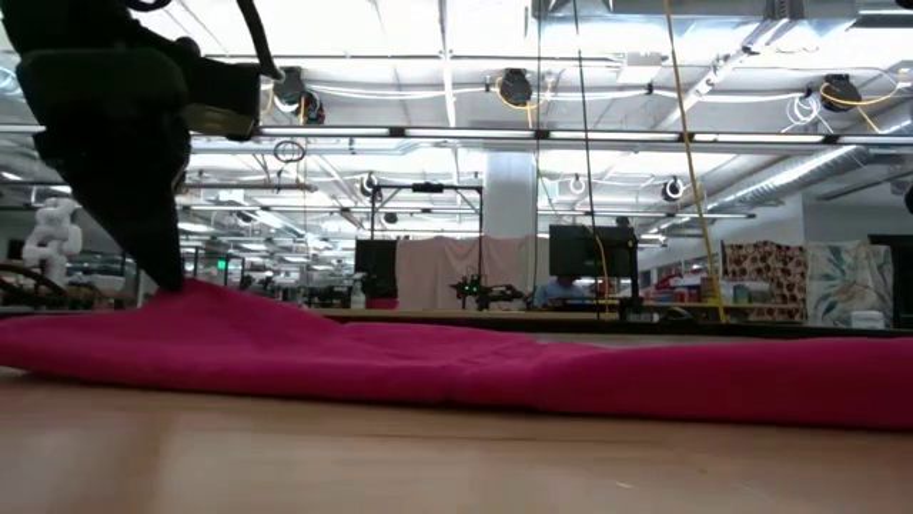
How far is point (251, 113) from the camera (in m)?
0.287
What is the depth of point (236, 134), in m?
0.320
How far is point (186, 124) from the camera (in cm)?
30.2
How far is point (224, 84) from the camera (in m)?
0.279
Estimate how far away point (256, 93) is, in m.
0.292
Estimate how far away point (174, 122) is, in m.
0.298
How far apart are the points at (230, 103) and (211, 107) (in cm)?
1.2
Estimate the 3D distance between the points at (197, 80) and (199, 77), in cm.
0.2
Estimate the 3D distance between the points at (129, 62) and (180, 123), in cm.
11.5
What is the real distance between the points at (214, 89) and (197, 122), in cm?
3.5
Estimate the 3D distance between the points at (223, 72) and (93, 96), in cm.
10.4
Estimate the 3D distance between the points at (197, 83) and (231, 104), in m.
0.020
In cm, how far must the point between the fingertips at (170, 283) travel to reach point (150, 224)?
3.7
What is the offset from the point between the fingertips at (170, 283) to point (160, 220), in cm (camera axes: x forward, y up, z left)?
-1.6, 3.5, -0.4
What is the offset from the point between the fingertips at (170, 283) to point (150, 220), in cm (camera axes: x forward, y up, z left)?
-1.8, 3.5, -0.1
